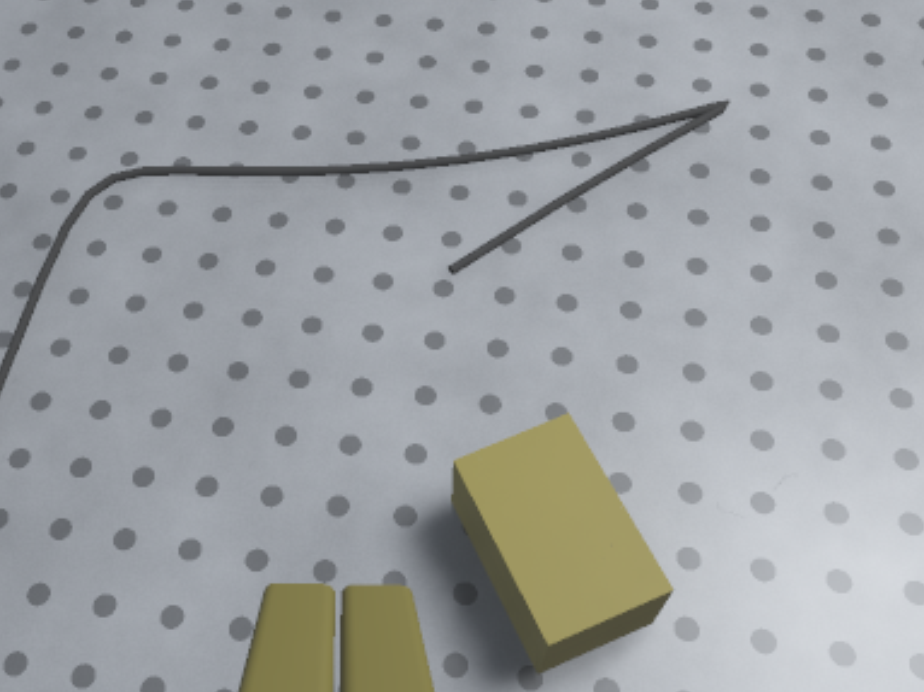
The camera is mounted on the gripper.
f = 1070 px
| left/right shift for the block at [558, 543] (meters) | right by 0.056 |
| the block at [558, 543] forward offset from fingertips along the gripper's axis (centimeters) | 14.5 |
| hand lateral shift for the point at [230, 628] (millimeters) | left by 32 |
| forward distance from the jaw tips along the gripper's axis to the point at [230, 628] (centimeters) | 15.6 |
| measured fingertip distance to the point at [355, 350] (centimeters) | 23.6 |
